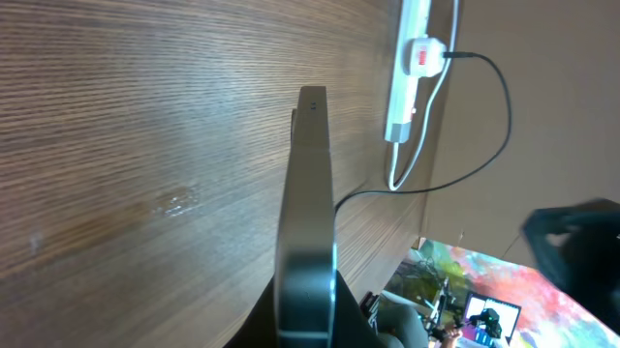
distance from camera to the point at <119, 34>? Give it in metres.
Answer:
0.145 metres
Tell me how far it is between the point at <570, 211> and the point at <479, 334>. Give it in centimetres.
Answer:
201.6 centimetres
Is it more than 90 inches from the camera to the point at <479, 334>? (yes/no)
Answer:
no
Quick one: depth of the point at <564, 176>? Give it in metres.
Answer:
0.697 metres
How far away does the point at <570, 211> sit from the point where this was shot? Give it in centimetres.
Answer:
17.9 centimetres
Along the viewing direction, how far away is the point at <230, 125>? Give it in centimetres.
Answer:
21.4 centimetres
